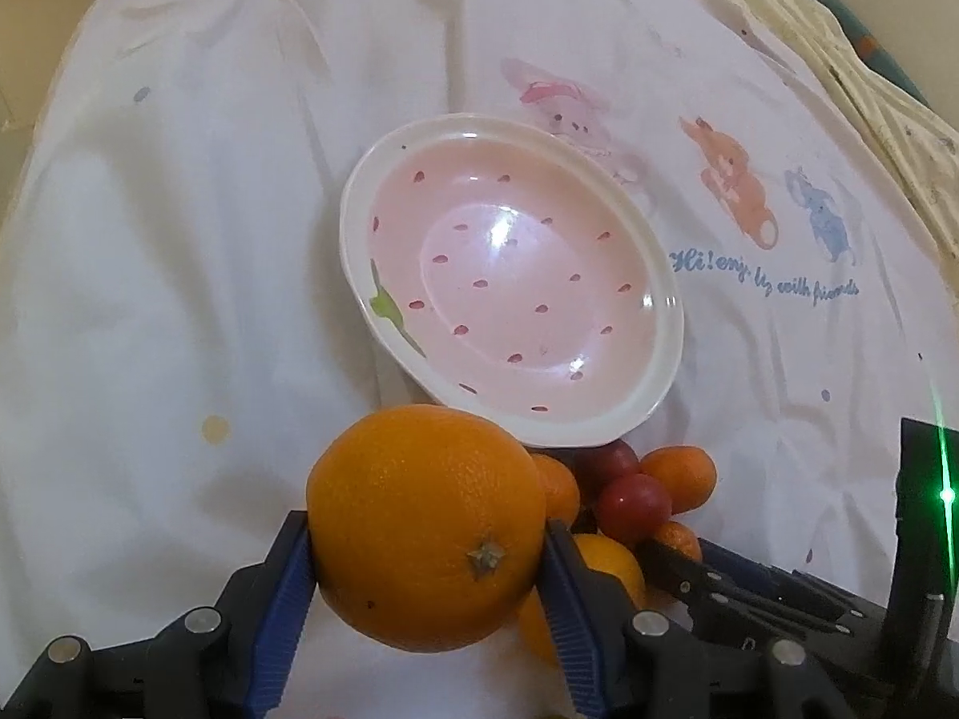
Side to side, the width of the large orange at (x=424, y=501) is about 5 cm.
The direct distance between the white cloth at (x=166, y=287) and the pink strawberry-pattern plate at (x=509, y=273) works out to 17 cm.
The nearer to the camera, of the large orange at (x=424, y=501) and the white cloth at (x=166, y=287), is the large orange.
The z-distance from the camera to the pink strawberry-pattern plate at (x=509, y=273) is 26 cm.
